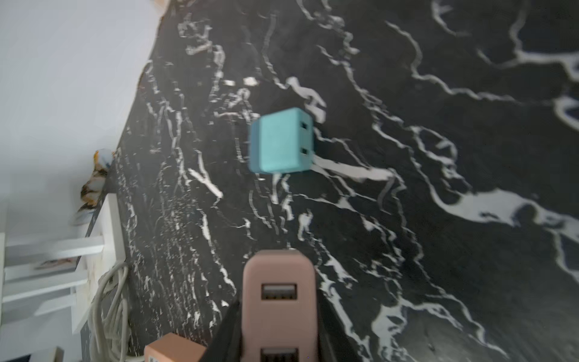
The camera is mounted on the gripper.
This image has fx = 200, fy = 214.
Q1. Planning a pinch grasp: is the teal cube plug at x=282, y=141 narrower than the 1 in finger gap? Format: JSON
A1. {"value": false}

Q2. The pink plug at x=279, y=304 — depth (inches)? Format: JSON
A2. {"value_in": 2.8}

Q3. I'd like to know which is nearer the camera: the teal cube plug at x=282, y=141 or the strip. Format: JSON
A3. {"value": "teal cube plug"}

